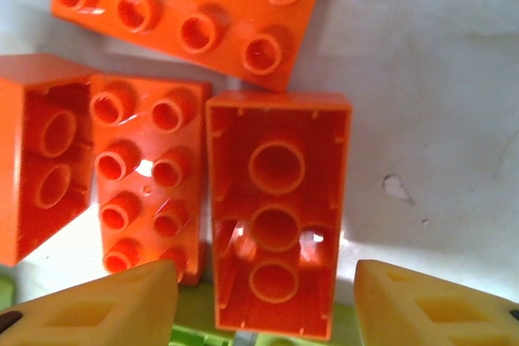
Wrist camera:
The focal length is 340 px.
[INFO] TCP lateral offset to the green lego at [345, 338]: 24 millimeters to the right.
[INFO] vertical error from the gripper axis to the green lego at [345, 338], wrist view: 22 millimeters down.
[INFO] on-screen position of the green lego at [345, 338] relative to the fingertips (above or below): Below.
